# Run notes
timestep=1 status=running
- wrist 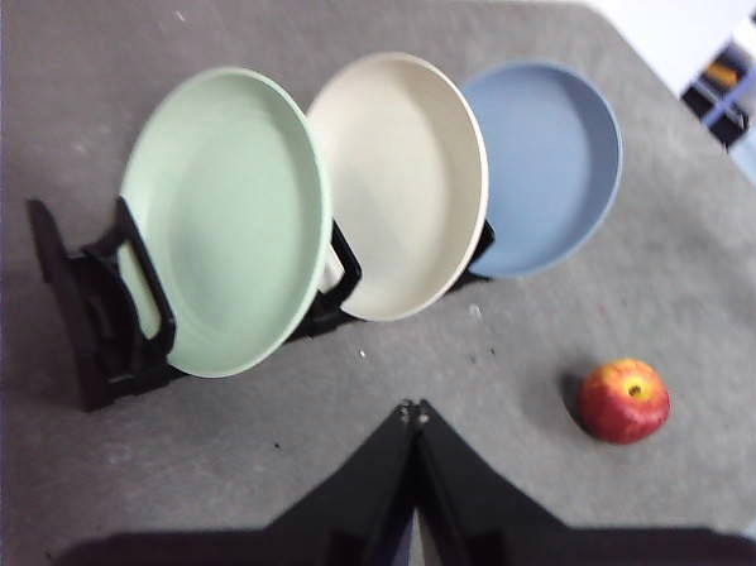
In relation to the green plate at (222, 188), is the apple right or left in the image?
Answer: right
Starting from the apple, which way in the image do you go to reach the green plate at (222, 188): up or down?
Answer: up
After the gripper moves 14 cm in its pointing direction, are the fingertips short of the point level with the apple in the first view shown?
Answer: yes
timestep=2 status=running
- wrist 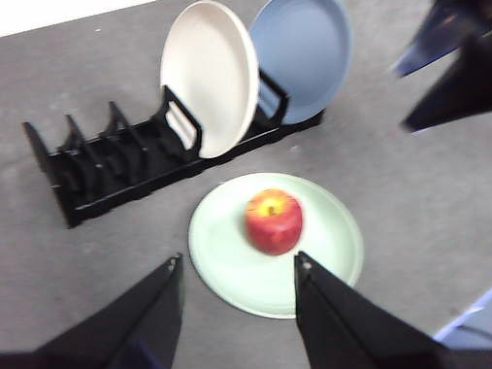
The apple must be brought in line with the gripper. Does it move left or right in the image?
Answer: left
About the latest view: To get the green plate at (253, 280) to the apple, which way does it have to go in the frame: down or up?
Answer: up
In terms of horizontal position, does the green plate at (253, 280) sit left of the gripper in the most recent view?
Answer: no
